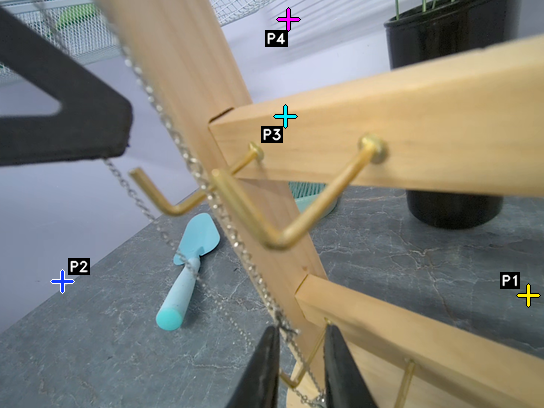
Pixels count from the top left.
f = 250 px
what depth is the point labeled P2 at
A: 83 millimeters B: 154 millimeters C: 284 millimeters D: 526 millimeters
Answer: D
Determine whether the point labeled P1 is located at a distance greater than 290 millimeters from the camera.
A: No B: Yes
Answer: A
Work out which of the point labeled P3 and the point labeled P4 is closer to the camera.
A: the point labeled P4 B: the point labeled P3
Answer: B
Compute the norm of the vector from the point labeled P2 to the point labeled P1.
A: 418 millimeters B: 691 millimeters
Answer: B
